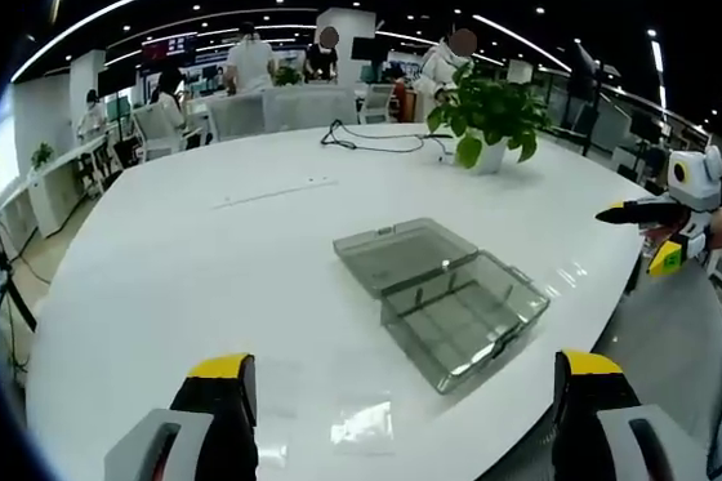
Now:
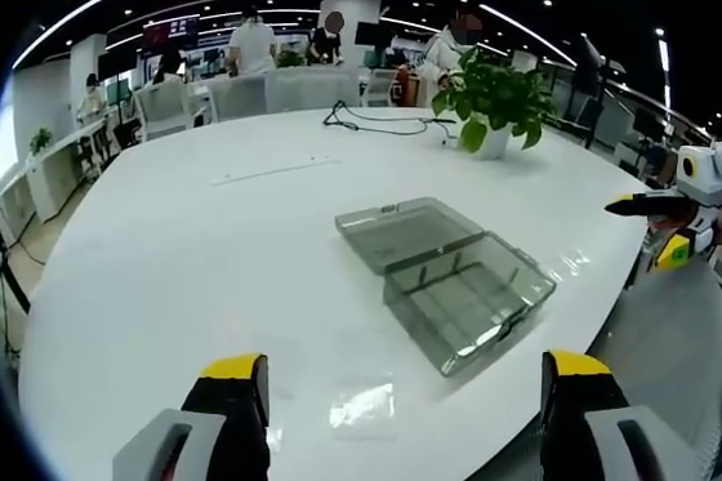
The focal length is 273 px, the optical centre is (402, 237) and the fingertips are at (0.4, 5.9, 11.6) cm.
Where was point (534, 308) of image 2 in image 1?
[528, 325]
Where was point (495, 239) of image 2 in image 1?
[489, 258]
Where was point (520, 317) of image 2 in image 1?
[513, 335]
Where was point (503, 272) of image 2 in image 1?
[498, 290]
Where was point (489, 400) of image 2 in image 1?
[483, 415]
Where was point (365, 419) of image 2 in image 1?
[365, 435]
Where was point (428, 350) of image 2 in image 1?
[424, 369]
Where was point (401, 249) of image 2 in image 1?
[397, 272]
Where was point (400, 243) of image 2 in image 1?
[396, 265]
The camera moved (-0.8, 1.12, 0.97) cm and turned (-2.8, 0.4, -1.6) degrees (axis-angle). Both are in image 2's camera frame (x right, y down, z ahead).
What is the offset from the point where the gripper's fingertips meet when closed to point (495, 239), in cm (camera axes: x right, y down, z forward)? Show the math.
Same point in image 1: (489, 258)
Lens distortion: small
Corrected for the turn = (489, 258) rotated by (2.8, -0.4, 1.6) degrees = (486, 247)
Shift in x = 486 - 495 = -9 px, too small to triangulate
Estimated depth ≈ 32.9 cm
Right of the camera ≈ 11.7 cm
Down from the camera ≈ 0.2 cm
Offset = (right, down, depth) - fingertips = (11.7, 0.2, 32.9) - (0.4, 5.9, 11.6) = (11.3, -5.7, 21.3) cm
Between the fingers? no
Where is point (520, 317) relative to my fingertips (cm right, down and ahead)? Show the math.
Same point in image 1: (513, 335)
Lens distortion: noticeable, but triangulation still works here
Corrected for the turn = (513, 335) rotated by (2.8, -0.4, 1.6) degrees = (506, 323)
Shift in x = 506 - 520 = -14 px
Pixels from centre = 506 - 402 = 104 px
Depth = (focal length × move right - pixels from centre × move ahead) / shift = (273 × (-0.8) - 104 × 0.97) / (-14) = (-218.4 - 100.88) / (-14) = -319.28 / (-14) = 22.8 cm
Right of the camera ≈ 10.9 cm
Down from the camera ≈ 7.5 cm
Offset = (right, down, depth) - fingertips = (10.9, 7.5, 22.8) - (0.4, 5.9, 11.6) = (10.5, 1.6, 11.2) cm
Between the fingers? no
